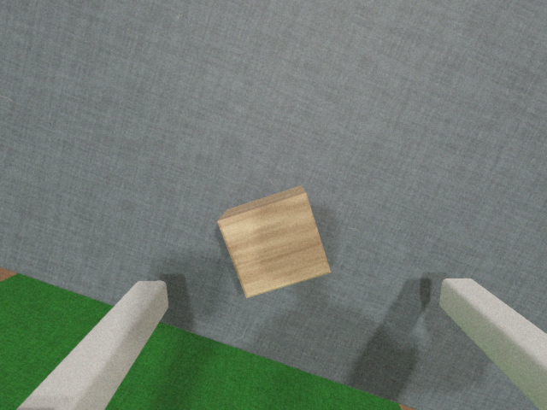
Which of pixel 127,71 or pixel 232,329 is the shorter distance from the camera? pixel 127,71
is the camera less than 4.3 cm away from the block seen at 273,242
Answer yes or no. no
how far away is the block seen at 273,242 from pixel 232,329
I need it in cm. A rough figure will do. 6
